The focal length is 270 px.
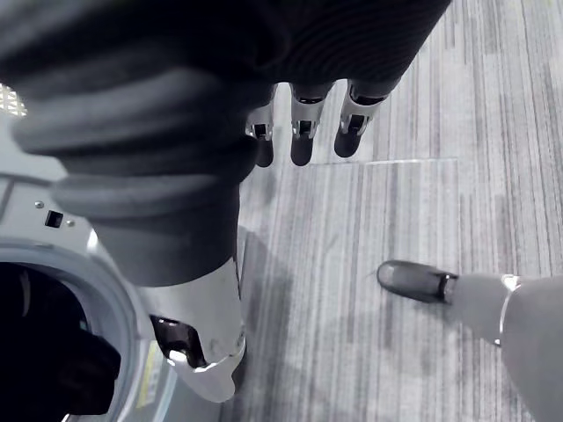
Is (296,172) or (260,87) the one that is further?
(296,172)

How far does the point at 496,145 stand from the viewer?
540 millimetres

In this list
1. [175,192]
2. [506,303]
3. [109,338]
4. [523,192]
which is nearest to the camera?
[175,192]

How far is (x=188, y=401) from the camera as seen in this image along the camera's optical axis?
0.46 m

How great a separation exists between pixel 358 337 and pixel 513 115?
55.7 cm

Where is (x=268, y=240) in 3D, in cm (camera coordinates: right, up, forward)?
(-1.4, -4.9, 65.3)

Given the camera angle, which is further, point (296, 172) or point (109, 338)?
point (296, 172)

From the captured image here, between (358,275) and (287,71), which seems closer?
(287,71)

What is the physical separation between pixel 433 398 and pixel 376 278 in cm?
22.6

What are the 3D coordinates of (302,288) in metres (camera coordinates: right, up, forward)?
(0.062, -0.153, 0.595)

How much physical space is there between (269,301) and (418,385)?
1.067 feet

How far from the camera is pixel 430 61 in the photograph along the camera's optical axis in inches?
24.82

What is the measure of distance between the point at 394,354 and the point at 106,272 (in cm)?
51.0

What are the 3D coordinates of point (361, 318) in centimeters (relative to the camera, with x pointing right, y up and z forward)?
(17.7, -20.0, 54.1)

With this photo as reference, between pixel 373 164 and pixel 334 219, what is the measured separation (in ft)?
0.51

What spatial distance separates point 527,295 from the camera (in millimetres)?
208

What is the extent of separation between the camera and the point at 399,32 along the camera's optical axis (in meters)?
0.06

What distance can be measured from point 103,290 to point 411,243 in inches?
21.28

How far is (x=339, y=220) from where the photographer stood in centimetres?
60.5

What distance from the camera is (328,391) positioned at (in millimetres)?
528

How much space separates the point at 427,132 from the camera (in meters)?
0.59

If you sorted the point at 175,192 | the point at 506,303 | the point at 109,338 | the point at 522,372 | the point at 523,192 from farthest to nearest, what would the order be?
1. the point at 523,192
2. the point at 109,338
3. the point at 506,303
4. the point at 522,372
5. the point at 175,192

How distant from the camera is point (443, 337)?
48.8 cm
